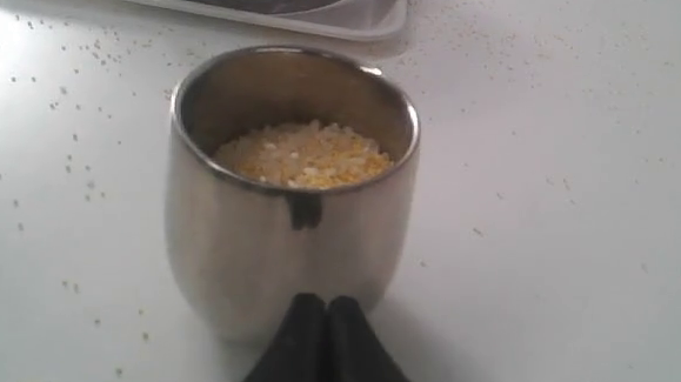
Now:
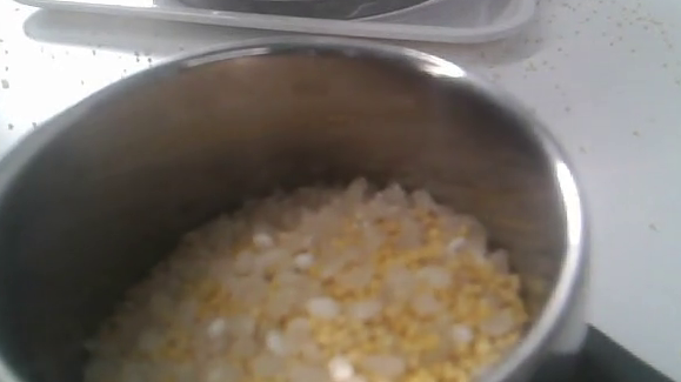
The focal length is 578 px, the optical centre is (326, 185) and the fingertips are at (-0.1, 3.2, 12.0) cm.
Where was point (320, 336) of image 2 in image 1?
[311, 181]
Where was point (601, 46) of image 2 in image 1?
[447, 50]
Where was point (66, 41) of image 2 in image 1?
[35, 11]
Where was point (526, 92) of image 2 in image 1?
[398, 78]
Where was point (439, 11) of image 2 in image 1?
[336, 14]
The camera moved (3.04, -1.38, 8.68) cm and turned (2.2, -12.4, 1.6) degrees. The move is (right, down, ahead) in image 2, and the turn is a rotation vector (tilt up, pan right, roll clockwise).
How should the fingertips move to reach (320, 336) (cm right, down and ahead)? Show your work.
Same point in image 1: (311, 181)
Lens distortion: small
Corrected for the turn = (311, 181) rotated by (-2.2, 12.4, -1.6) degrees = (438, 202)
Disparity in y = 202 − 336 = -134 px
Pixels from centre = 202 − 185 = 17 px
Depth = (focal length × move down − pixels from centre × move ahead) ÷ disparity = (578 × (-1.38) − 17 × 8.68) ÷ (-134) = (-797.64 − 147.56) ÷ (-134) = -945.2 ÷ (-134) = 7.1 cm
Right of the camera = (x − centre x) × depth ÷ focal length = (320 − 326) × 7.1 ÷ 578 = -0.1 cm
Down from the camera = (y − centre y) × depth ÷ focal length = (336 − 185) × 7.1 ÷ 578 = 1.9 cm
Offset = (right, down, depth) − fingertips = (-0.1, 1.9, 7.1) − (-0.1, 3.2, 12.0) = (0.0, -1.3, -4.9) cm
Would the fingertips close on that exact spot? no
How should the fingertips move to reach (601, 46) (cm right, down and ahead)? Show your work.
Same point in image 1: (447, 50)
Lens distortion: small, but there's too little parallax to triangulate reliably
Depth by eye ≈ 24.1 cm
Right of the camera ≈ 11.3 cm
Down from the camera ≈ -5.7 cm
Offset = (right, down, depth) − fingertips = (11.3, -5.7, 24.1) − (-0.1, 3.2, 12.0) = (11.4, -8.9, 12.1) cm
Would the fingertips close on that exact spot? no
